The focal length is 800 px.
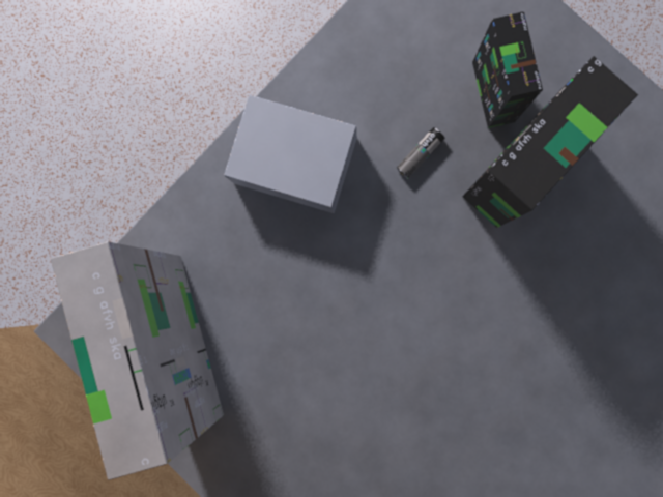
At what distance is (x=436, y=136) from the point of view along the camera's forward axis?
1.01 meters

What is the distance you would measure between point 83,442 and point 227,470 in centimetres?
21.0

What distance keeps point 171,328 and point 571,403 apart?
1.652 feet

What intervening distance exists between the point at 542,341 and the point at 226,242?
1.381ft

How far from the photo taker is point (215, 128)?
5.705ft

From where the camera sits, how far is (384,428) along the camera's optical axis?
1016mm

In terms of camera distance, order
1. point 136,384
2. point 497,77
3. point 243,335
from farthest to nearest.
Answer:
point 243,335
point 497,77
point 136,384

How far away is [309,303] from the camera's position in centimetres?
102.9

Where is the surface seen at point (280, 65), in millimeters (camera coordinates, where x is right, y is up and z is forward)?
(-111, 396, 1740)

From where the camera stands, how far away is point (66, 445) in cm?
84.4

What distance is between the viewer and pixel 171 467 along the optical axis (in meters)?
1.02

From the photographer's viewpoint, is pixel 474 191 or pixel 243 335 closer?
pixel 474 191

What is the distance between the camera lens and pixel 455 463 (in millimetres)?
1010

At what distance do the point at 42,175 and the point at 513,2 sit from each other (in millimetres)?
1130

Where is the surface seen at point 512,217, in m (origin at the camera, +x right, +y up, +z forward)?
(0.203, 0.034, 0.903)

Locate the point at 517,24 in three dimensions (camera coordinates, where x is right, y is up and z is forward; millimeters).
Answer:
(201, 242, 868)

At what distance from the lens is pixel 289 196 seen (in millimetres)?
978

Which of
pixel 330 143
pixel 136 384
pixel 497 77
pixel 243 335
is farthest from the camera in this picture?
pixel 243 335

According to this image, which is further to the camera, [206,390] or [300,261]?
[300,261]

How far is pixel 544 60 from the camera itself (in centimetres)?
103.2

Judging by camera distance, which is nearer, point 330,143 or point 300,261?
point 330,143

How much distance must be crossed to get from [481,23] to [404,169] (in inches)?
8.60

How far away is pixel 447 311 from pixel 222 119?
89.0cm
